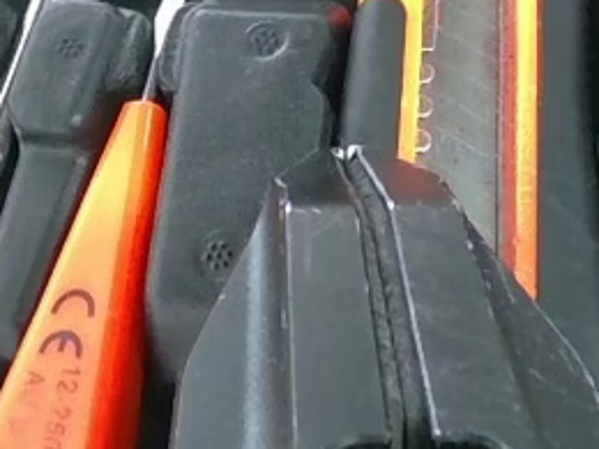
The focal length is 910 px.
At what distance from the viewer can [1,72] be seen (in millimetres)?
122

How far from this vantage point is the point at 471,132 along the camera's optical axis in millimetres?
109

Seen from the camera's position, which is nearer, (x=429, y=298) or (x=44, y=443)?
(x=429, y=298)

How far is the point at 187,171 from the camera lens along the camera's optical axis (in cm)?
10.8

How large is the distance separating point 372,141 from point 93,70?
38 mm

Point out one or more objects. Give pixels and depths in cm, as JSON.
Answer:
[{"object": "slim orange tester screwdriver", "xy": [79, 364], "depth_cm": 10.1}, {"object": "orange-and-black utility knife", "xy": [471, 19], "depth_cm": 11.5}]

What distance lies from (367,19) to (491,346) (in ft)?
0.195

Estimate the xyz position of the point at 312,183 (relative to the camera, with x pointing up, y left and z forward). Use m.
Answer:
(0.004, -0.001, 0.089)

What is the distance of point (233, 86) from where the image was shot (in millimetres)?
112

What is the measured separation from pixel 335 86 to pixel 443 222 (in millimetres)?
40

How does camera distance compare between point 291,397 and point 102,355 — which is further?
point 102,355

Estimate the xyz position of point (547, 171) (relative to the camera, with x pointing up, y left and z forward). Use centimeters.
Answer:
(0.6, -2.9, 10.6)

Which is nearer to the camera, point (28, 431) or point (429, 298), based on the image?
point (429, 298)

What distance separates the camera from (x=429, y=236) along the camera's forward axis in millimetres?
76

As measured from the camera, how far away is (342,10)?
0.388ft

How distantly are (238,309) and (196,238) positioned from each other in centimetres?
3.3

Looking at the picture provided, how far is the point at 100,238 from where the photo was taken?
0.107m

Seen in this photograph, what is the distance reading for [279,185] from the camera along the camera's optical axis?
8.8 cm
